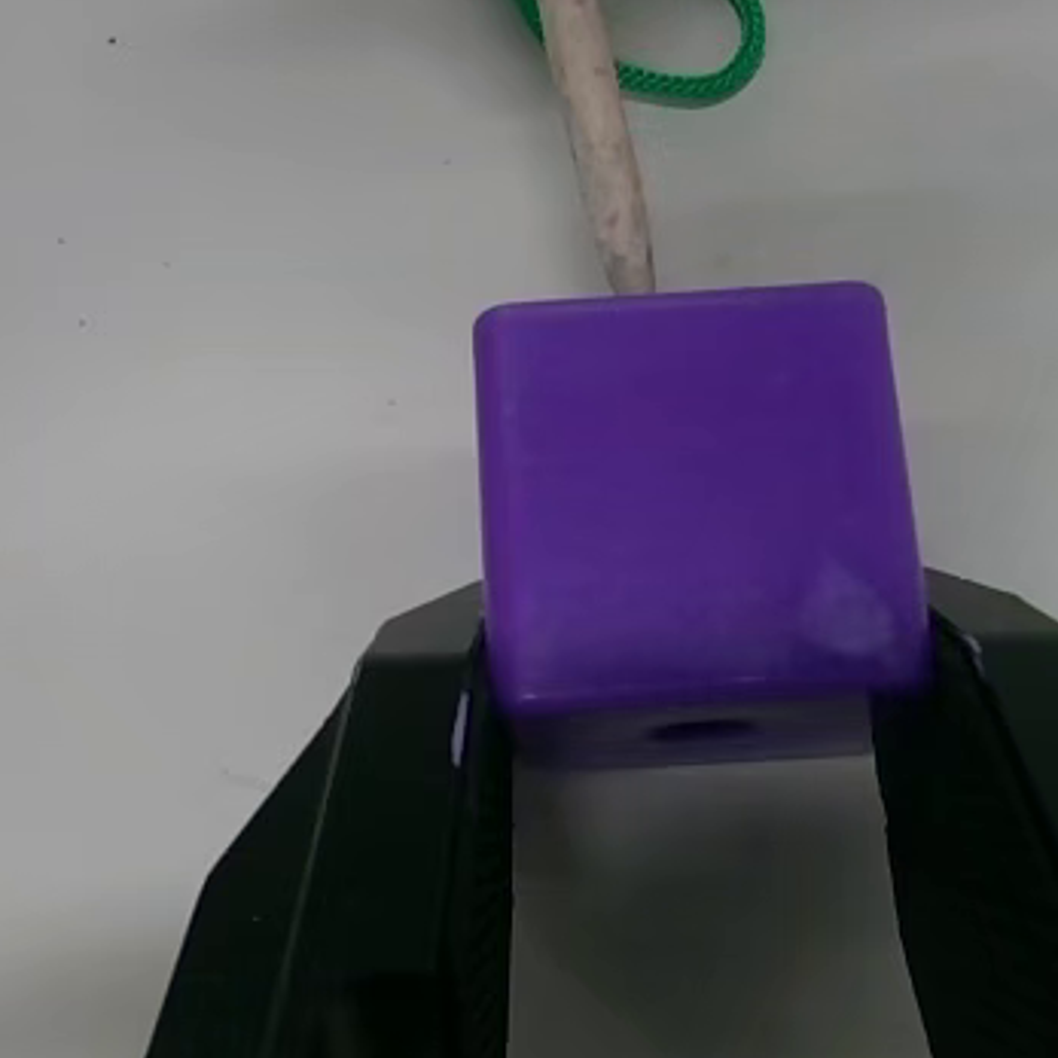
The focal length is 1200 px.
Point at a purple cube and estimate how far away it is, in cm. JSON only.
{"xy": [699, 507], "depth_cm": 7.8}
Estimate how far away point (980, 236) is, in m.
0.11
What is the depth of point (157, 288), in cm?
11.1
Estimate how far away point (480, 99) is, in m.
0.12
